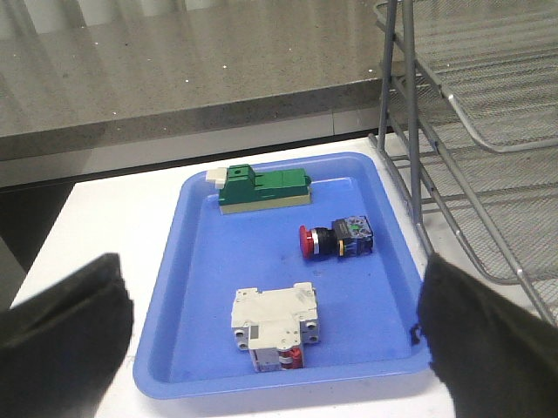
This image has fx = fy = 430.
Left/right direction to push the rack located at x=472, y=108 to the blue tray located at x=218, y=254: left.
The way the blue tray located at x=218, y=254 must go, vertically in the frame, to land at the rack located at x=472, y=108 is up.
